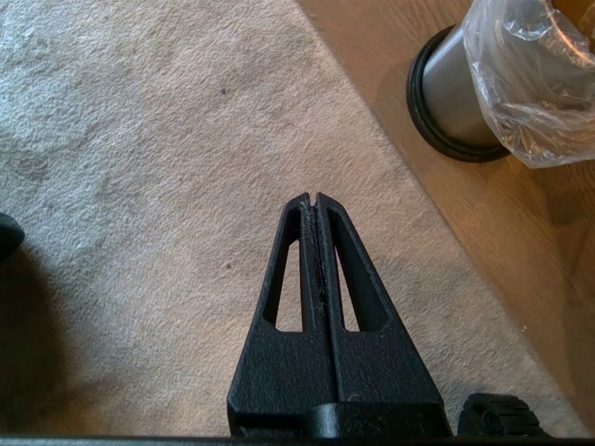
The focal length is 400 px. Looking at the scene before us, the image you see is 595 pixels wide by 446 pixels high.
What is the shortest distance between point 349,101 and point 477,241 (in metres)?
0.313

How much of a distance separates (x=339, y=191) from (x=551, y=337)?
0.426 meters

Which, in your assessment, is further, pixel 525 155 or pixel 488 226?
pixel 488 226

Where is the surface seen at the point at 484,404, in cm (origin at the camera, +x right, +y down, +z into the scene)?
(27.1, 26.5, 59.6)

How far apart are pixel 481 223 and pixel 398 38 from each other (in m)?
0.343

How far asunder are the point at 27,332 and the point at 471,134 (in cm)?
77.0

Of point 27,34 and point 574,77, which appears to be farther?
point 27,34

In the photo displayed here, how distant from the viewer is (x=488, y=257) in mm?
684

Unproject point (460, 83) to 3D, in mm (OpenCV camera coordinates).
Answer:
(223, -191, 571)

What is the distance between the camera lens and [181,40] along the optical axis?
67.0 cm

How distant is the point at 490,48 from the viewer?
1.449 ft

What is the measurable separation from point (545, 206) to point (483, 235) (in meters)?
0.117

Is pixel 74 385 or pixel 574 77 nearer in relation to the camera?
pixel 574 77

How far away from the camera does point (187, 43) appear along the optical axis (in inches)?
26.40

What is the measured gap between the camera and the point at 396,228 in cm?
67.5

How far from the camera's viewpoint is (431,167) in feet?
2.255

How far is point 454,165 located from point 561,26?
32.4cm

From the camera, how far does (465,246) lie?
0.682 metres

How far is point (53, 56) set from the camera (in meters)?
0.654

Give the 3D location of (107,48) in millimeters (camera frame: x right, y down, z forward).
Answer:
(-315, -290, 660)

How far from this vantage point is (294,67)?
68.1 centimetres
